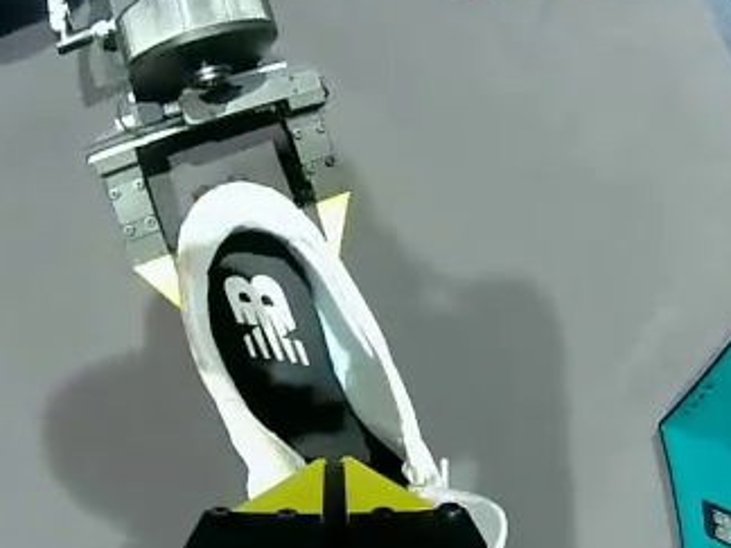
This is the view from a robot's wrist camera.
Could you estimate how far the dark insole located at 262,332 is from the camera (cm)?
24.9 cm
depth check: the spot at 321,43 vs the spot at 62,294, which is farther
the spot at 321,43
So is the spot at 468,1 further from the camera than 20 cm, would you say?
yes
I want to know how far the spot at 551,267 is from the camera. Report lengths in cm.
33.7 cm
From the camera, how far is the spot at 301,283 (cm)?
25.5 cm
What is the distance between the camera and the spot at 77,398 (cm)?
26.0 cm
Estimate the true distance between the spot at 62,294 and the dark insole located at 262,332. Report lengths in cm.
14.0 cm
